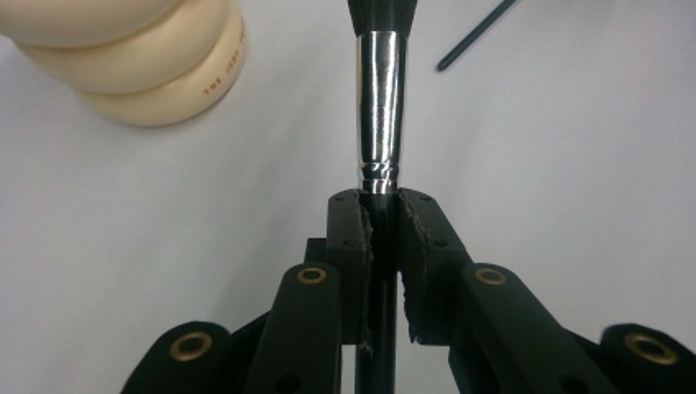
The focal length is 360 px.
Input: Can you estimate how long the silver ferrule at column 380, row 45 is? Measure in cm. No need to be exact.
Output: 4 cm
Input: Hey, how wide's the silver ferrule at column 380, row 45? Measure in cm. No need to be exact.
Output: 1 cm
